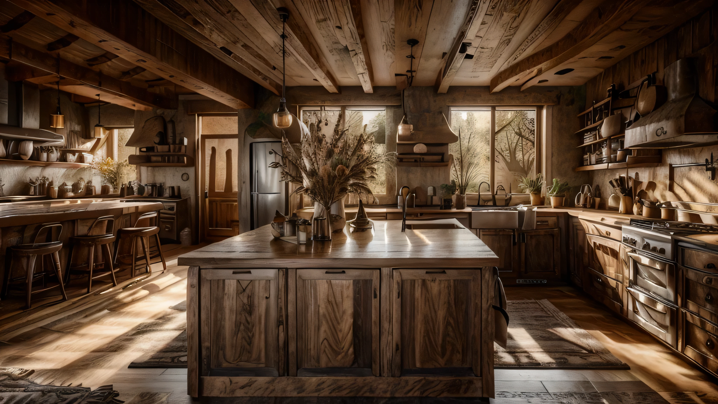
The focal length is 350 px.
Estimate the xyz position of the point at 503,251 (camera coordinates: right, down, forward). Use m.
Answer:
(1.90, 0.65, 4.66)

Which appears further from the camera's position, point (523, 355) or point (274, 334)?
point (523, 355)

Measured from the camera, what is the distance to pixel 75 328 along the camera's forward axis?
3.16 meters

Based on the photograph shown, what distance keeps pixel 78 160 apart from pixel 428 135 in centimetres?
735

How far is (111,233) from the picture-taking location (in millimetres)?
4332

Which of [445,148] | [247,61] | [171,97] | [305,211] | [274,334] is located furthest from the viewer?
[171,97]

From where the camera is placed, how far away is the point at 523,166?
18.9 feet

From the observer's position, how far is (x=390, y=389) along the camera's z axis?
6.48 feet

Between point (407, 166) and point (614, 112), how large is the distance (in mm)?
2811

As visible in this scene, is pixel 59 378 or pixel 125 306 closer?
pixel 59 378

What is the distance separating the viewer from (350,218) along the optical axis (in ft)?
16.0

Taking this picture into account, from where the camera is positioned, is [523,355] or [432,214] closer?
[523,355]

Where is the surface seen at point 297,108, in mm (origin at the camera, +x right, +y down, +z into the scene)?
(-1036, -1563, 5938)

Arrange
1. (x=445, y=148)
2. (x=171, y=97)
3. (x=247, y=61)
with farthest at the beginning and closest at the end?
(x=171, y=97) → (x=445, y=148) → (x=247, y=61)

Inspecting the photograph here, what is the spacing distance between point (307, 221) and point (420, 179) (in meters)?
3.66

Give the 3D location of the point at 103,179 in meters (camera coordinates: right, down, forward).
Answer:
(-5.90, -0.51, 8.16)

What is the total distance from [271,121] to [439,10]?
3414 millimetres

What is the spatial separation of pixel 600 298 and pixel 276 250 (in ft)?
11.9

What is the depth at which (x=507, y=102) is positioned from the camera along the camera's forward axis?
5609 millimetres

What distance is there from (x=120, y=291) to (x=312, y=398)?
10.7ft

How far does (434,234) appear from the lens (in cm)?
276

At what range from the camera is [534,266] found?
15.3 ft

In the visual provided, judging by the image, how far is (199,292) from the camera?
1.97 m
